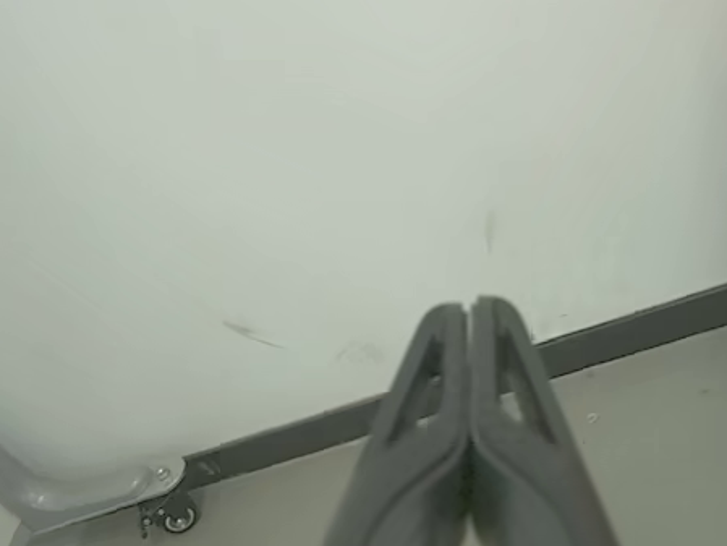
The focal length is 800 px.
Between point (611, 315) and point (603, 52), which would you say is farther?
point (611, 315)

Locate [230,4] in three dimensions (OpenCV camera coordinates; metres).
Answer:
(-0.090, -0.186, 0.563)

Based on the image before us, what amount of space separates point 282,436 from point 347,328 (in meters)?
0.170

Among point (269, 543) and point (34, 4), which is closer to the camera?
point (34, 4)

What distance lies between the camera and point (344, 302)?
71.6cm

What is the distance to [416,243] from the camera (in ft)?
2.181

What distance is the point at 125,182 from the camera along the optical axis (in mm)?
663

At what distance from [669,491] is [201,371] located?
44.3 cm

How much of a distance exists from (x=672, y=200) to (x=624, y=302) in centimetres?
10.7

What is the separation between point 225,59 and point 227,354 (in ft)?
0.972

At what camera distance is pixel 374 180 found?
634 mm

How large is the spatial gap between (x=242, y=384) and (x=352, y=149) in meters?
0.291

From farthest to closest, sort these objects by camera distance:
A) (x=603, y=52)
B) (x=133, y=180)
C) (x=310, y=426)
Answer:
(x=310, y=426), (x=133, y=180), (x=603, y=52)

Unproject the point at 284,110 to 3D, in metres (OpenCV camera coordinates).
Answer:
(-0.058, -0.121, 0.606)

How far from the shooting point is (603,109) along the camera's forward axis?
57.1 cm

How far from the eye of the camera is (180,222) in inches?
26.85

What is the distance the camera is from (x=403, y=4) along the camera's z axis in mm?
546

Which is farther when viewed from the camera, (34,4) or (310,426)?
(310,426)

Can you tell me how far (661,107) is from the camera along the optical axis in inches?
22.15

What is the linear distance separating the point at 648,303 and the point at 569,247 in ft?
0.308

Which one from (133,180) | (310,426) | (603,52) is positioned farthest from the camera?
(310,426)

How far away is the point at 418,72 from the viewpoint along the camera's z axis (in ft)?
1.883

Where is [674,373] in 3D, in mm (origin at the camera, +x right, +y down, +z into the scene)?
(273, 87, 679)
